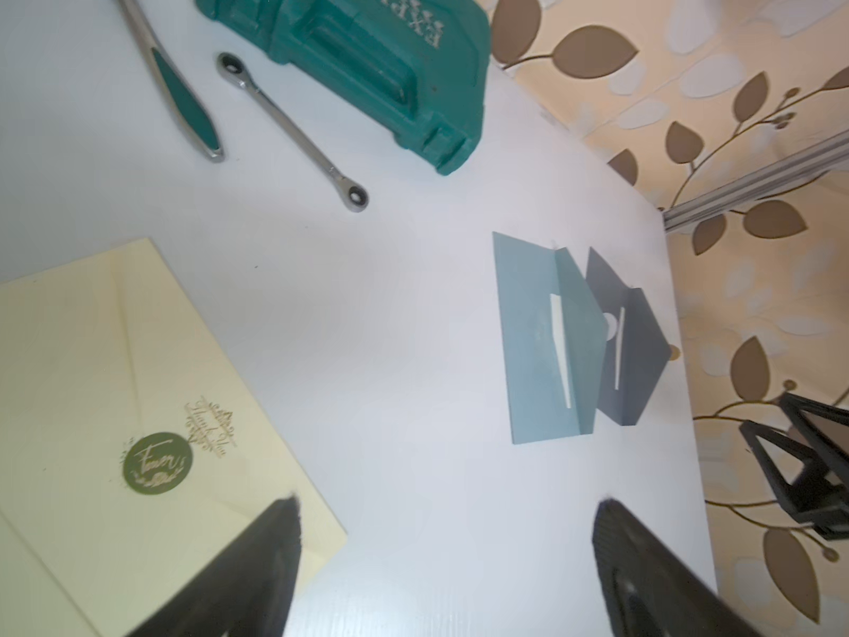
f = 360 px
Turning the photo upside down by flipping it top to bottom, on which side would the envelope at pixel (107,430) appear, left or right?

Left.

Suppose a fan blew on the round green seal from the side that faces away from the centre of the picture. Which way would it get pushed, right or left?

Right.

